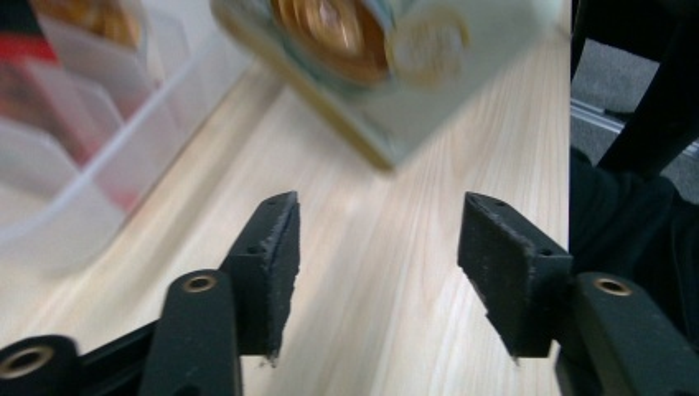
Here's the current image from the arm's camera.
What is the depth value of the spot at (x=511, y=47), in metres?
Close to 0.118 metres.
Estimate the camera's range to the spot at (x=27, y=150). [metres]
It's roughly 0.128 metres from the lens.
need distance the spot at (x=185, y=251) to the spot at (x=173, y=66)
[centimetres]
I'd say 9.0 centimetres.
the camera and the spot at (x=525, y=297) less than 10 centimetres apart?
Yep.
